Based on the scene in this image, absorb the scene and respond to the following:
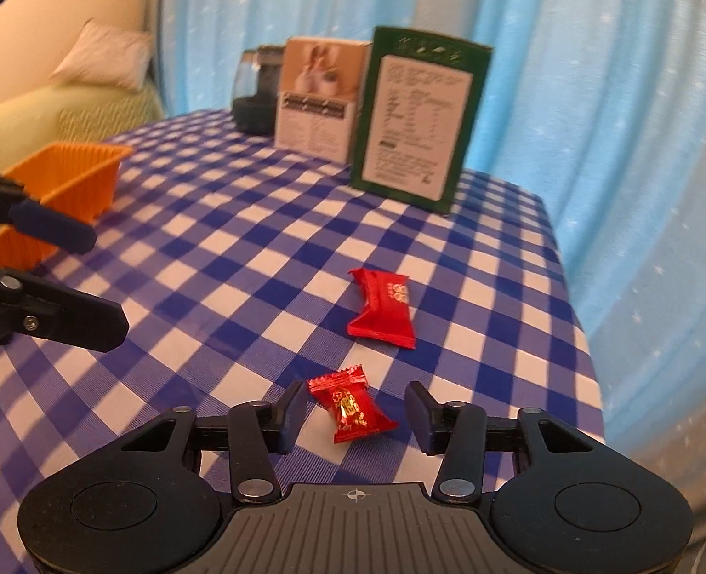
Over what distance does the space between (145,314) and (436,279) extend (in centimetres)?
23.2

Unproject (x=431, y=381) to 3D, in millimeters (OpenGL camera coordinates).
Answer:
(49, -59, -208)

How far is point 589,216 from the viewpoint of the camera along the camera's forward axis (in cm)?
55.4

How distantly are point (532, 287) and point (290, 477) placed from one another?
0.875 ft

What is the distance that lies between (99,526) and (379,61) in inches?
15.78

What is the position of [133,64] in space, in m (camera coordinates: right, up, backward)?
(-0.906, 0.939, -0.984)

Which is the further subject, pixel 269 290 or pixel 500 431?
pixel 269 290

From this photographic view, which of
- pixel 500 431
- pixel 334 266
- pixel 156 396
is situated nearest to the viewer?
pixel 500 431

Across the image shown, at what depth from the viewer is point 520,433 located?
7.6cm

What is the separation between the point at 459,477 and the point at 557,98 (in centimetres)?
63.0

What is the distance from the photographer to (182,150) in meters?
0.470

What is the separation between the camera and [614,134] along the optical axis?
0.455 meters

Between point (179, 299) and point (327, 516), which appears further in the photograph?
point (179, 299)

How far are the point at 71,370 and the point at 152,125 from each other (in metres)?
0.636

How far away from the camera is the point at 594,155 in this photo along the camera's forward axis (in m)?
0.489

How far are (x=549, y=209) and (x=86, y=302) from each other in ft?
2.260

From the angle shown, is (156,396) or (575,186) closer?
(156,396)

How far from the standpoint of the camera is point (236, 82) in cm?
53.9

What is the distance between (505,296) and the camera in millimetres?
281

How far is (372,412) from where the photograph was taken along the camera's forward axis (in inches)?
6.61

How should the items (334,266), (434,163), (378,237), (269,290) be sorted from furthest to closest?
(434,163) > (378,237) > (334,266) > (269,290)

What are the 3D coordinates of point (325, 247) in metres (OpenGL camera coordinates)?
(-0.024, 0.035, -0.301)

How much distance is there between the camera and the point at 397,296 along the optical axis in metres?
0.236
